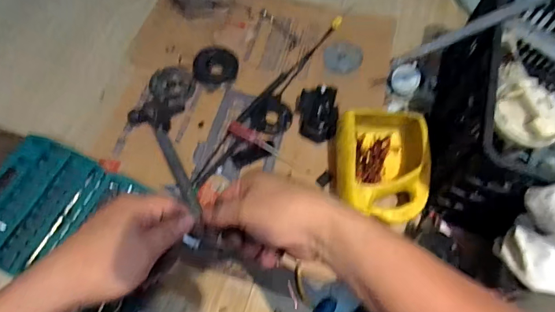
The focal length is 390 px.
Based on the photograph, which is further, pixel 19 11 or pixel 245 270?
pixel 19 11

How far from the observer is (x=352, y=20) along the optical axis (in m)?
1.03

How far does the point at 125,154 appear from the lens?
33.96 inches

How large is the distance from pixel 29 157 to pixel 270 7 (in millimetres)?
704

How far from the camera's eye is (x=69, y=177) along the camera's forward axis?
0.81 metres

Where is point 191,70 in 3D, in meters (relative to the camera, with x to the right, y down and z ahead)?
(-0.213, -0.213, 0.964)

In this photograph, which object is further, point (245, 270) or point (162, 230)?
point (245, 270)

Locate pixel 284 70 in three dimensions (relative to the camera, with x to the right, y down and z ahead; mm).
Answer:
(17, -216, 977)

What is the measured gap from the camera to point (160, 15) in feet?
3.43

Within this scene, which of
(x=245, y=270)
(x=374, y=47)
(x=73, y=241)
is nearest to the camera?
(x=73, y=241)

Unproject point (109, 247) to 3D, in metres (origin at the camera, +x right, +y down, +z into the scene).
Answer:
(-0.123, 0.067, 0.285)

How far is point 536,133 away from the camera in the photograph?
0.62m

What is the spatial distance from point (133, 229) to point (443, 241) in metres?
0.61

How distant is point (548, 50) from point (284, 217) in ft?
2.07

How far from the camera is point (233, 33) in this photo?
3.360ft

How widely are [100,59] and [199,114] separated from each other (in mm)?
316

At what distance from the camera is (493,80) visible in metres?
0.65

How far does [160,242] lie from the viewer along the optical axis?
307 mm

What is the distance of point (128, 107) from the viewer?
91.8cm

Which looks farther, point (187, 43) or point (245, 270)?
point (187, 43)

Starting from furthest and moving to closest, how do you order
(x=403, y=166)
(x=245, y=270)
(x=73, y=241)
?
(x=403, y=166) > (x=245, y=270) > (x=73, y=241)

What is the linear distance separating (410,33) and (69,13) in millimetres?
955

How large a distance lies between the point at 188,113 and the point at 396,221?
513mm
